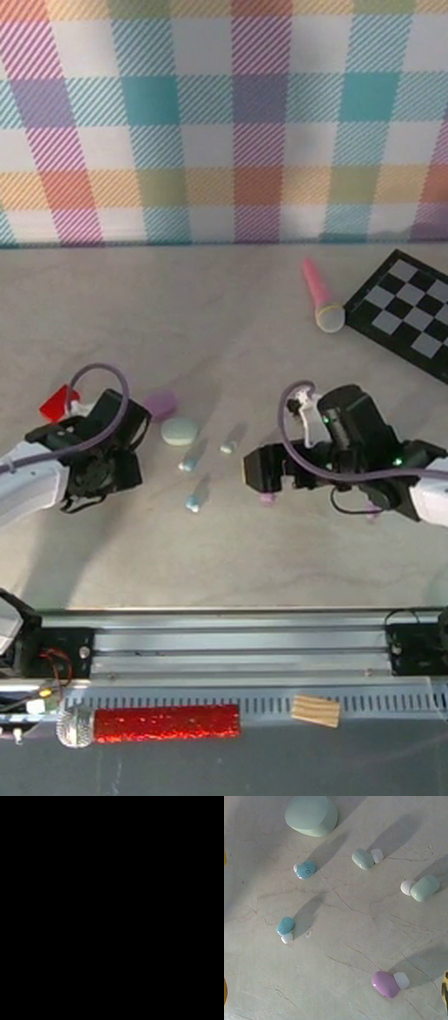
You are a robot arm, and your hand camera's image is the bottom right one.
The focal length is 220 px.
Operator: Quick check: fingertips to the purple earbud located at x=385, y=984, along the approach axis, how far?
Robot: 0.050 meters
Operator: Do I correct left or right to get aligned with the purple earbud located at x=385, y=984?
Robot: Right
